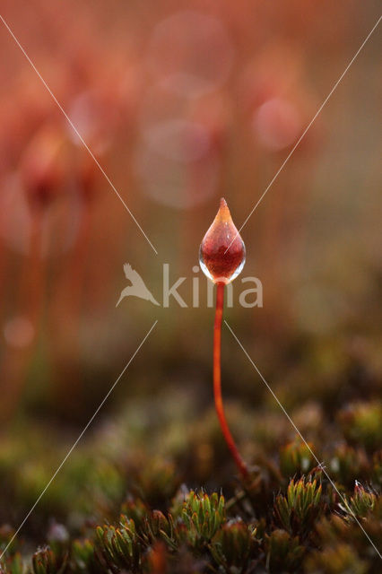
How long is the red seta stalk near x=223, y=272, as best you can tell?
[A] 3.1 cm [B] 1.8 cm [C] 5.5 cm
B
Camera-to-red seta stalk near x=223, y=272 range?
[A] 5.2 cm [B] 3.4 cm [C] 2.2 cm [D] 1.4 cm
A
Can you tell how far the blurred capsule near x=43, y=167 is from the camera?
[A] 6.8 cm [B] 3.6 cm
A
